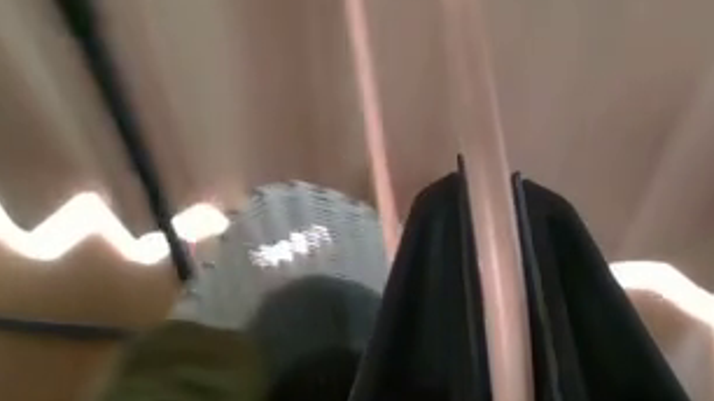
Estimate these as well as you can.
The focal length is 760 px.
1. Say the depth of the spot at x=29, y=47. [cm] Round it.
95 centimetres
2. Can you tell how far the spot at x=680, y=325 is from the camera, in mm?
1055 millimetres
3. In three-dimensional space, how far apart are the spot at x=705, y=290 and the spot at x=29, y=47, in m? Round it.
0.96 metres
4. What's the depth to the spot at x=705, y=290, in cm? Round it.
106 centimetres
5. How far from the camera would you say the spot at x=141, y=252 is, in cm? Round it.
119 centimetres
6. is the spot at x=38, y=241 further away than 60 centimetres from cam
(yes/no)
yes
